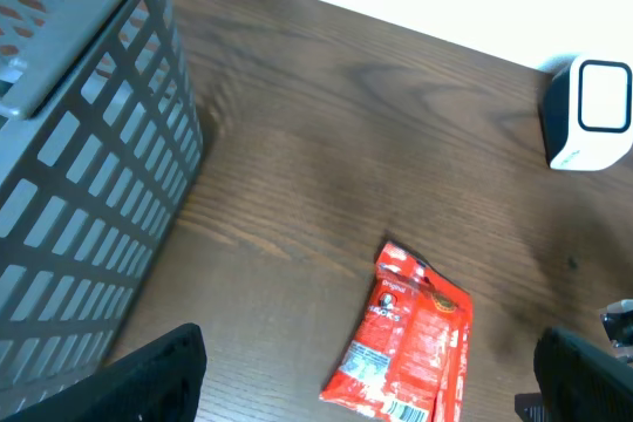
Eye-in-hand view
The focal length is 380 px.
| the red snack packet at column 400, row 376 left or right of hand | right |
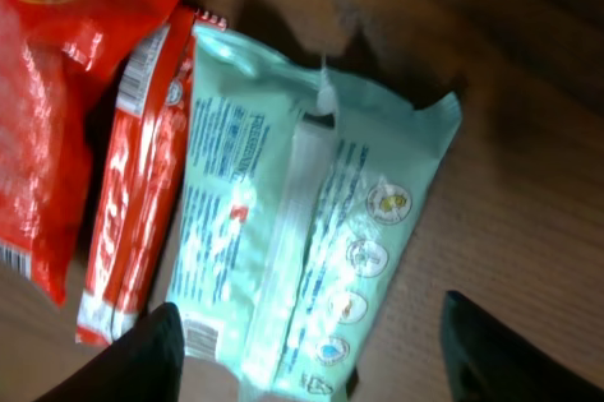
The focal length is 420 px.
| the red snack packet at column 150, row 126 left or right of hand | left |
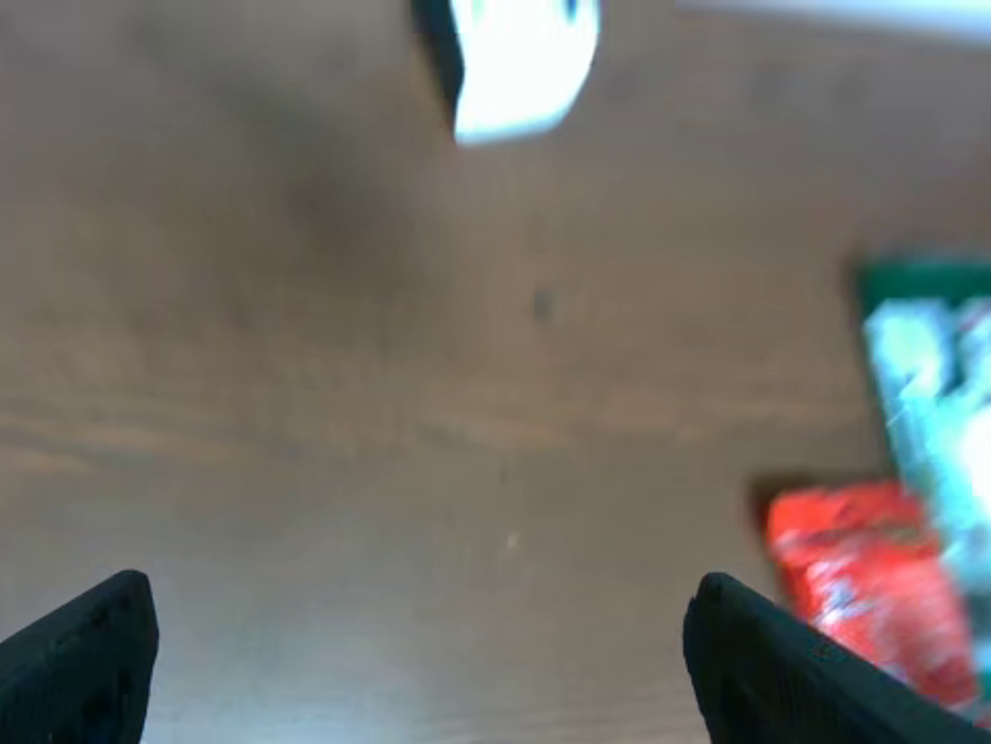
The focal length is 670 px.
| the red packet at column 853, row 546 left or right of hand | right |
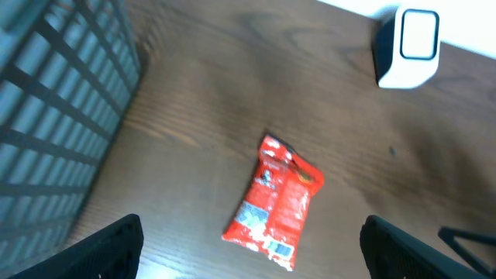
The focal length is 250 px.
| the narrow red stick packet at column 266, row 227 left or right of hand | right |
